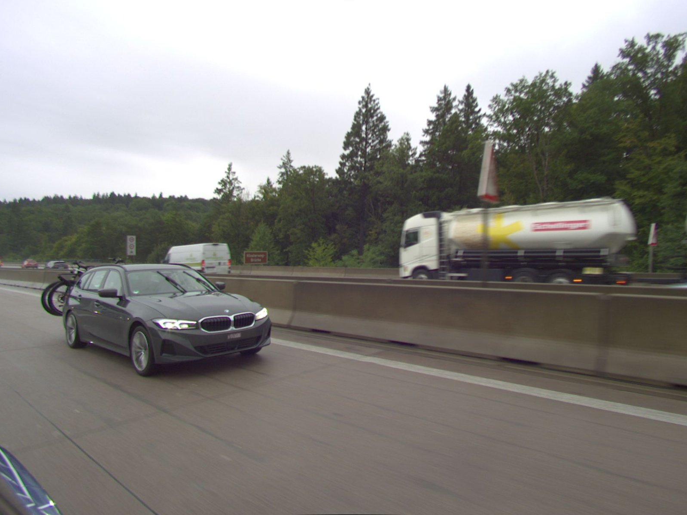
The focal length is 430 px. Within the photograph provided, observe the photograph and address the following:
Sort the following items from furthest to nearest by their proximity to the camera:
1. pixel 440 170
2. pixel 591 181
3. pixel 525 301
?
pixel 440 170 → pixel 591 181 → pixel 525 301

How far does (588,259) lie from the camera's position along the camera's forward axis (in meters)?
16.0

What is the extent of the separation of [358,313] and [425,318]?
1.42 m

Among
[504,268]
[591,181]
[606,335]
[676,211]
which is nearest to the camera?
[606,335]

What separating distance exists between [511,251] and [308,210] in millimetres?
49778

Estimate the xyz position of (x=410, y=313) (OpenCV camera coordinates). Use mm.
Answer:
(1164, 943, 7342)

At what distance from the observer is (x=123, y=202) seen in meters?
64.8

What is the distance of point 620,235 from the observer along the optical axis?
1469cm

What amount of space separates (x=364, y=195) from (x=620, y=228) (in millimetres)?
60666

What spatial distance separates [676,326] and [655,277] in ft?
37.3

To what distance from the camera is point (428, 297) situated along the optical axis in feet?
23.3

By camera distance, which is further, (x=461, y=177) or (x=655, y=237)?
(x=461, y=177)

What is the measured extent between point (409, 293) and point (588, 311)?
2.76m

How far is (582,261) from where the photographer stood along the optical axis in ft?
56.1

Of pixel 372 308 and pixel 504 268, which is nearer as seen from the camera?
pixel 372 308

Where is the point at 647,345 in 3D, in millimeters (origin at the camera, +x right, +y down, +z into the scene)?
(3630, 1017, 5039)

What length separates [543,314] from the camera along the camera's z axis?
233 inches

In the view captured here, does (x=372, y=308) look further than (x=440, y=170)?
No

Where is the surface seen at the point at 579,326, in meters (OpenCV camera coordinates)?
(3.11, 0.88, 5.57)

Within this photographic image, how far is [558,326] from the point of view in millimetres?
5730

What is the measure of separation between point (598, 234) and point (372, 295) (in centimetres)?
1131

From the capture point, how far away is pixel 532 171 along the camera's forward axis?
5023 centimetres

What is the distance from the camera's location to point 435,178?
2471 inches
